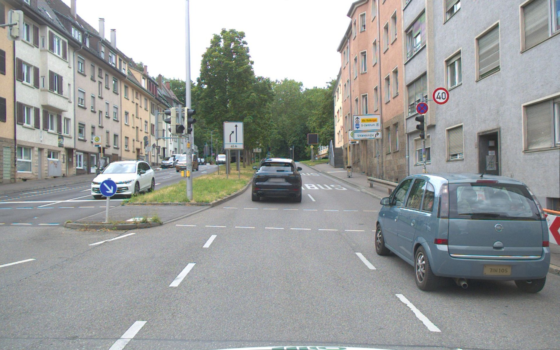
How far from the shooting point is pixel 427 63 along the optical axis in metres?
21.1

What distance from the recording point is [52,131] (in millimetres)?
37788

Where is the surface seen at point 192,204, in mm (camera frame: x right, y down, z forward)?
(-3195, 1050, 16278)

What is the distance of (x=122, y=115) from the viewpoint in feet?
181

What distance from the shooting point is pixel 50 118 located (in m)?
38.0

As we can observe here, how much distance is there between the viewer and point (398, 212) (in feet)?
26.8

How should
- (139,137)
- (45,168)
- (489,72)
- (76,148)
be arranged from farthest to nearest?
(139,137), (76,148), (45,168), (489,72)

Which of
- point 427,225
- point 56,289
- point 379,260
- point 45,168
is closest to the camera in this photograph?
point 56,289

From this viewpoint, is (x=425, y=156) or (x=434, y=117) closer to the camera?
(x=434, y=117)

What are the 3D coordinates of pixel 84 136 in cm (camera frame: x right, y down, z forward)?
(-1897, -317, 4456)

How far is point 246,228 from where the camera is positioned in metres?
11.8

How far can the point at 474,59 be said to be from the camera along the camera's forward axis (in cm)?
1665

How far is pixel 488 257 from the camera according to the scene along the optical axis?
520 centimetres

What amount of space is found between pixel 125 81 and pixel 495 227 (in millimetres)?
56600

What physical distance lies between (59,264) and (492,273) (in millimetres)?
6305

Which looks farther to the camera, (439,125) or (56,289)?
(439,125)

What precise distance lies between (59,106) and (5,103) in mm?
6884

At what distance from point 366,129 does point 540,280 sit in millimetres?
24959

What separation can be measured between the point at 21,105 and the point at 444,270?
114 feet

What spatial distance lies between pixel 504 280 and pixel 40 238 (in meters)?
8.83

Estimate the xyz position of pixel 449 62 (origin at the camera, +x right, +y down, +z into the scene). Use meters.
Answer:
(6.75, -4.27, 19.30)

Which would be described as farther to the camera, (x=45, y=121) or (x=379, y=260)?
(x=45, y=121)

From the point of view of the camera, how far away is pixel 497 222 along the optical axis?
17.1 feet
